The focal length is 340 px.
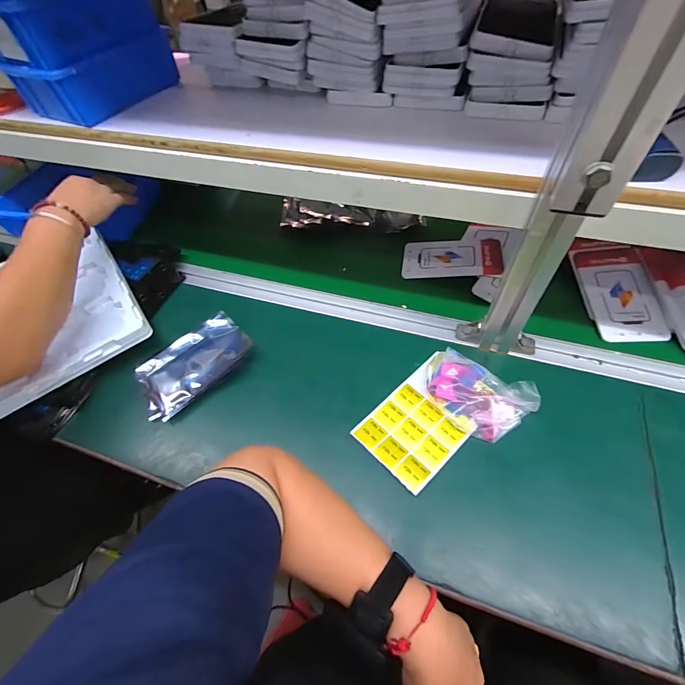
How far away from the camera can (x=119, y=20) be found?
0.433 meters

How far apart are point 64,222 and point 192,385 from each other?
27.9 cm

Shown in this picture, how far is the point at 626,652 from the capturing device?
0.985ft

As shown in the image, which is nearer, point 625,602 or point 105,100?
point 625,602

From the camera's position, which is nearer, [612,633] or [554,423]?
[612,633]

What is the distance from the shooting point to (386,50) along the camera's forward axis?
0.411 metres

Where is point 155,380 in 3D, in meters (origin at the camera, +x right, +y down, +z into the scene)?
(-0.257, 0.052, 0.473)

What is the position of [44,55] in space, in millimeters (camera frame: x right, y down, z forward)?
(-337, -324, 390)

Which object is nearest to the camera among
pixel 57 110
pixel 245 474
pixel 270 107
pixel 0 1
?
pixel 245 474

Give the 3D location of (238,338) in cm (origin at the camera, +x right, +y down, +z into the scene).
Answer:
(-15.1, -0.6, 50.2)

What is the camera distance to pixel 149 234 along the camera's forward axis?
0.674m

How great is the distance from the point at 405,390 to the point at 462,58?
39.2 cm

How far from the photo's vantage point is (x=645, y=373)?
0.455m

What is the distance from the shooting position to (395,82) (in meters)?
0.418

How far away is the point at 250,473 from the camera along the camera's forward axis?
30.9cm

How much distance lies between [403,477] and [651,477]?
0.270m

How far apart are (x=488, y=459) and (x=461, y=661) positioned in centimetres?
18.7

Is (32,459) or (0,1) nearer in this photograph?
(0,1)

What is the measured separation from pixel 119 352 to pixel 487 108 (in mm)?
574

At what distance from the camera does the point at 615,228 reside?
546 mm

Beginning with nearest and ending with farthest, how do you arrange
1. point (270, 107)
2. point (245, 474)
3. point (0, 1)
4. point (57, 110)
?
1. point (245, 474)
2. point (0, 1)
3. point (57, 110)
4. point (270, 107)

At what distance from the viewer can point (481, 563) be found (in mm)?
342

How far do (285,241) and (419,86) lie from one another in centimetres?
48.1
